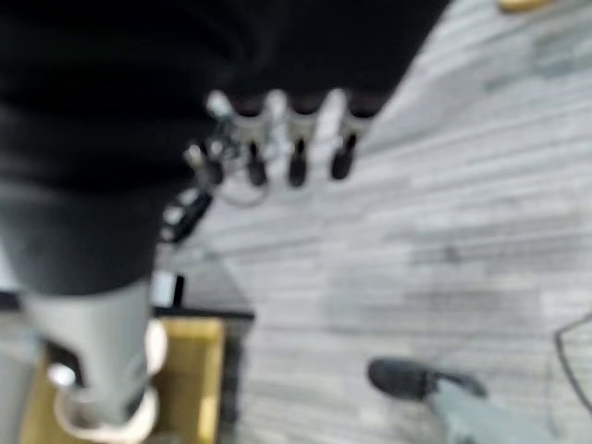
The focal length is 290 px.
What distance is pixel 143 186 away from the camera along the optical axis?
0.080m

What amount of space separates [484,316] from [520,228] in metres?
0.178

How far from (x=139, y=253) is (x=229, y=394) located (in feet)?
2.510

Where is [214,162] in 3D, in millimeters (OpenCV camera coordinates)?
(-38, -42, 165)

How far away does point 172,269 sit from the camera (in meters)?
1.032

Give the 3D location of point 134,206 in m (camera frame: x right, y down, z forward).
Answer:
(-0.043, -0.008, 0.085)

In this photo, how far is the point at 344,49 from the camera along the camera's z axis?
0.263 ft

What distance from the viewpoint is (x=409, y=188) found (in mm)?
668

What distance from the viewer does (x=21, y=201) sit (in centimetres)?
7.4

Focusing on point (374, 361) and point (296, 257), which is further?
point (296, 257)

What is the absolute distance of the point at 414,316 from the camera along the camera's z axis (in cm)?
59.1

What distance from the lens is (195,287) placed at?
94.1 centimetres

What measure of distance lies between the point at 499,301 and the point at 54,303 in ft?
2.116

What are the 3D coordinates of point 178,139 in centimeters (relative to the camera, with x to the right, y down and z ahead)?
(-2.7, -2.5, 7.6)

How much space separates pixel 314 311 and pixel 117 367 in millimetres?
533

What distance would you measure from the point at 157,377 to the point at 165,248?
0.468 metres

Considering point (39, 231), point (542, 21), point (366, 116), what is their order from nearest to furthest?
1. point (39, 231)
2. point (366, 116)
3. point (542, 21)

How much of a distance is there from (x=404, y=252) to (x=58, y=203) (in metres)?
0.647

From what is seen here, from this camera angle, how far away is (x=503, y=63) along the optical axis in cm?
64.5

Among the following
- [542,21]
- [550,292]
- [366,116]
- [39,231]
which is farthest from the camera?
[542,21]

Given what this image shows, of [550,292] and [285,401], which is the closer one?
[550,292]

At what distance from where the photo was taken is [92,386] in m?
0.216
